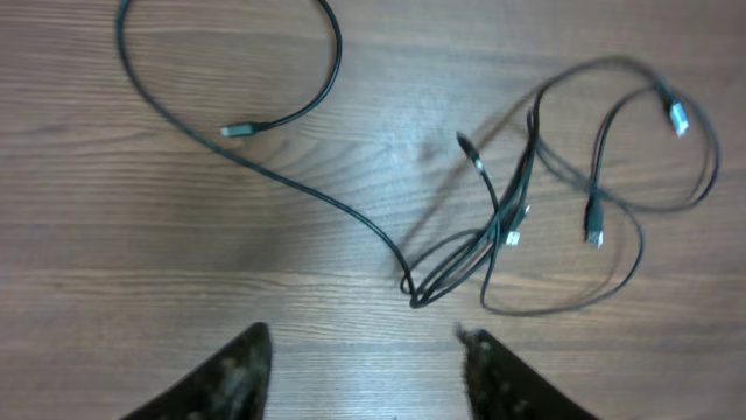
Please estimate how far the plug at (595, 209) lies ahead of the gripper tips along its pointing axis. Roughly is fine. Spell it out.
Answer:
twenty-seven centimetres
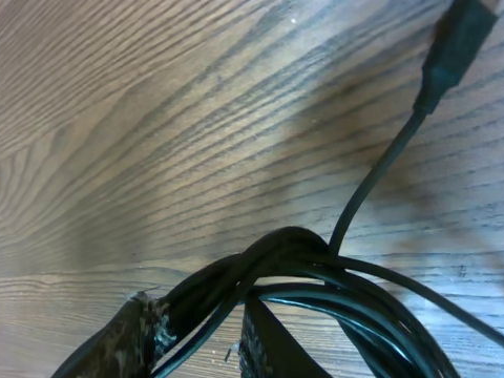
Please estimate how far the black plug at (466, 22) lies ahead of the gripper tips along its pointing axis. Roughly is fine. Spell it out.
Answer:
six centimetres
